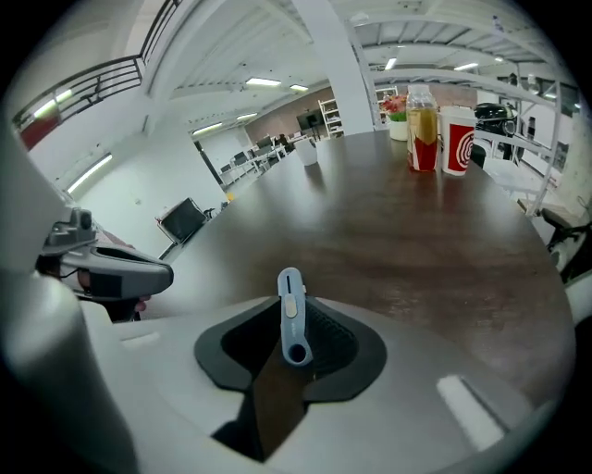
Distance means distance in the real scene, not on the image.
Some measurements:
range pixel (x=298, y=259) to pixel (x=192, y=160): 3.98 m
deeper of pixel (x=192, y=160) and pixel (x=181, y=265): pixel (x=192, y=160)
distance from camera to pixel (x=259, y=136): 5.55 m
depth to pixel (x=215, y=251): 0.29 m
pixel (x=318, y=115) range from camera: 4.38 m
